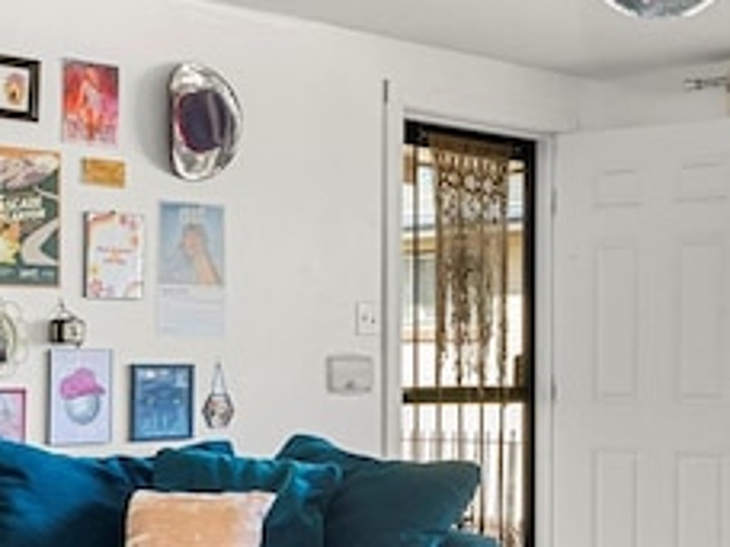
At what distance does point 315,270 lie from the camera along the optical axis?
5336 millimetres

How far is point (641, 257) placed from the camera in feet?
19.5

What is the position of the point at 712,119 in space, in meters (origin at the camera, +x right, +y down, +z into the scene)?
(1.34, -0.59, 5.94)

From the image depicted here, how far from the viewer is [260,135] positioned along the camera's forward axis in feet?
17.1

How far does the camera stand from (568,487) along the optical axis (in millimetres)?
6091

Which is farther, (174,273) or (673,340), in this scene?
(673,340)

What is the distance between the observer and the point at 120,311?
4.74 m

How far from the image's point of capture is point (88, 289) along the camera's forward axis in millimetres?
4660

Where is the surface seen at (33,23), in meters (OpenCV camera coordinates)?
(-1.00, -0.74, 4.62)

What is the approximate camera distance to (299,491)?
4170 millimetres

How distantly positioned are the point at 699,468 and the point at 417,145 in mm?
1644

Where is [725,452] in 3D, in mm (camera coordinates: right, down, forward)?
(1350, 674, 5636)

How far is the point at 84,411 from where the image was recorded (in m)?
4.62

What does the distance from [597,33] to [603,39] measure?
0.36 ft

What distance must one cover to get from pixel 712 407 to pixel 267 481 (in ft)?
7.16

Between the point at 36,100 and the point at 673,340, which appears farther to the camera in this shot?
the point at 673,340

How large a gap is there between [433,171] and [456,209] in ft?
0.62

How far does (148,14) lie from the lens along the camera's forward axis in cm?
492

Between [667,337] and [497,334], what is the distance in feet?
2.29

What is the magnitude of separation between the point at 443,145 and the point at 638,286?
945 mm
